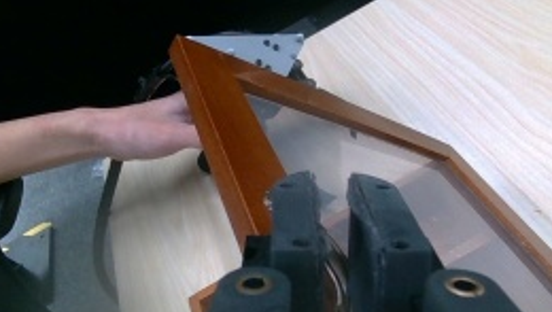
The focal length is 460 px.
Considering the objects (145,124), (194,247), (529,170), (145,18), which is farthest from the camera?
(145,18)

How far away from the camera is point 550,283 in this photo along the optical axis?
24.6 centimetres

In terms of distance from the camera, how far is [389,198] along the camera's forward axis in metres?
0.094

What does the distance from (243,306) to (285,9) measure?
0.748 m

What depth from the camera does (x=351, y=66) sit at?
18.97 inches

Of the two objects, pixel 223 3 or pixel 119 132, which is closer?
pixel 119 132

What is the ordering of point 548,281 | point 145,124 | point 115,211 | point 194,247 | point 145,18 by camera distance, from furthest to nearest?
point 145,18 > point 115,211 > point 194,247 > point 145,124 > point 548,281

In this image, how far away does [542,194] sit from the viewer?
314mm

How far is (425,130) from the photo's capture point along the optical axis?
0.392 metres

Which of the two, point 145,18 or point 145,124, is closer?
point 145,124

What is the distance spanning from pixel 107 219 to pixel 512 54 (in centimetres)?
42.3

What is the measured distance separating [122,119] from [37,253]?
138.2 cm

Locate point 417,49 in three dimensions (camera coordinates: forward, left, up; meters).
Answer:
(0.461, -0.141, 0.105)

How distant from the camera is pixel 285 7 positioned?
0.765 metres

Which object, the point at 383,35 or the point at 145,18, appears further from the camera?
the point at 145,18

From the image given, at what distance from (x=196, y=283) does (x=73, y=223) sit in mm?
1344

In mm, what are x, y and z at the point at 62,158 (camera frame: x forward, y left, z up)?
(395, 180, -2)

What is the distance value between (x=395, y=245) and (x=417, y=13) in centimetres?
46.9

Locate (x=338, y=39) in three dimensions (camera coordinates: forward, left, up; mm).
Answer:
(521, -70, 129)

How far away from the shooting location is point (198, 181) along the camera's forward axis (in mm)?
458

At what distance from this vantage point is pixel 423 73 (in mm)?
436

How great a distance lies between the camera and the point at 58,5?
0.630 m

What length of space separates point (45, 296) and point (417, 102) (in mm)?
1368
